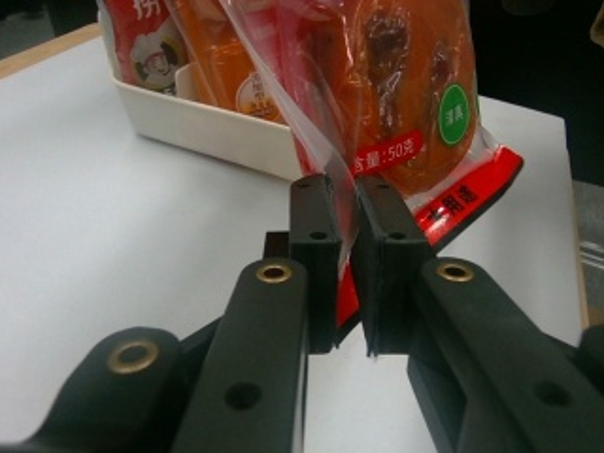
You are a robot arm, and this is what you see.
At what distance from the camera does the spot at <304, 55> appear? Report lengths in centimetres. I'd estimate 11.4 cm.
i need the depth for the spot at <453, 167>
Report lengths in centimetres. Depth: 14.2 cm.
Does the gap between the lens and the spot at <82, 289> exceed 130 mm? yep
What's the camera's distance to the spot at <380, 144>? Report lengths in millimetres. That's 124 mm.
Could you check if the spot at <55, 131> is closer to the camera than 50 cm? yep
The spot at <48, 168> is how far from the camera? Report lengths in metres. Roughly 0.301 m from the viewpoint.
